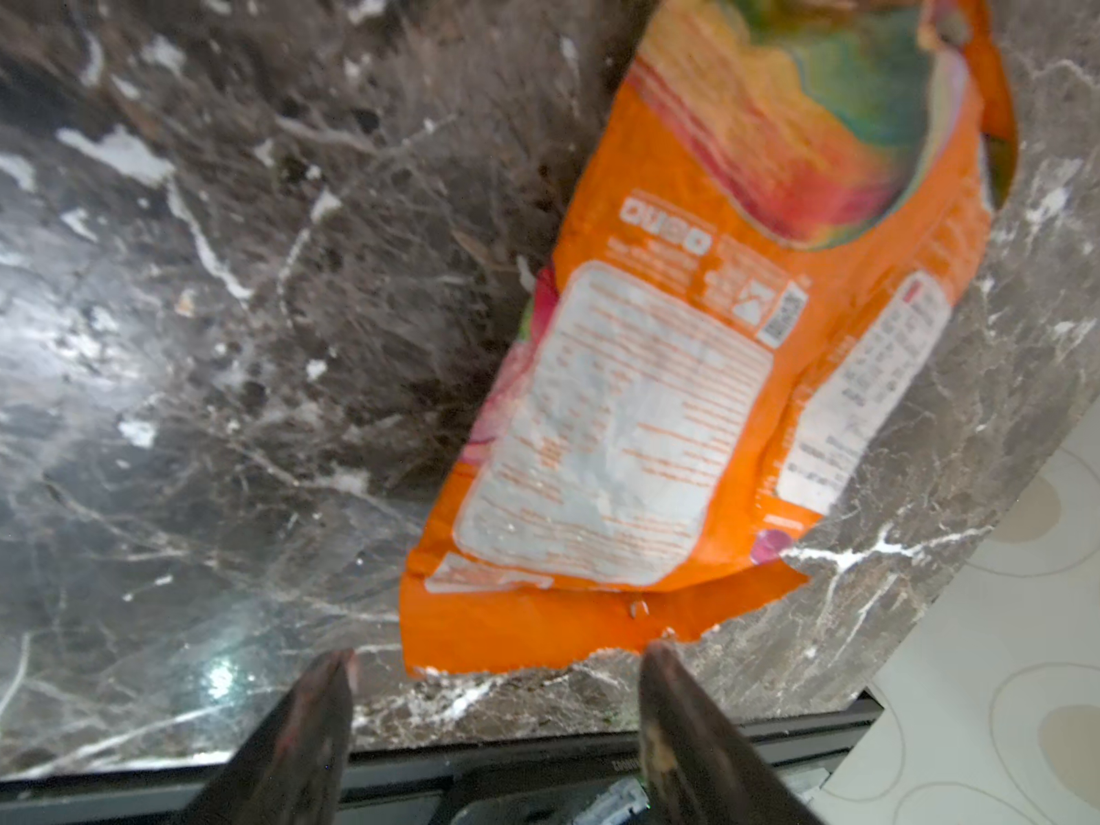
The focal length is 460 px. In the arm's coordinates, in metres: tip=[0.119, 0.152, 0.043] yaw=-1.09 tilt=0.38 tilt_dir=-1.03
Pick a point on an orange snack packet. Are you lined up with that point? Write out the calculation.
Orange snack packet: at (759, 273)
Going straight down, the gripper lands at: (438, 548)
Error right in the picture ≈ 0.057 m
Error up in the picture ≈ 0.071 m
Picture right, in the arm's axes = (cos(yaw), sin(yaw)) = (cos(-1.09), sin(-1.09)) = (0.462, -0.887)
Picture up, in the arm's axes = (-sin(yaw), cos(yaw)) = (0.887, 0.462)
Move = error right × picture right + error up × picture up = 0.057 × (0.462, -0.887) + 0.071 × (0.887, 0.462) = (0.089, -0.018) m
New position = tip + move = (0.119, 0.152) + (0.089, -0.018) = (0.208, 0.134) m
Distance to move = √(0.089² + (-0.018)²) = 0.091 m
Lined up (within 0.02 m)? 0.091 ≥ 0.02, so no
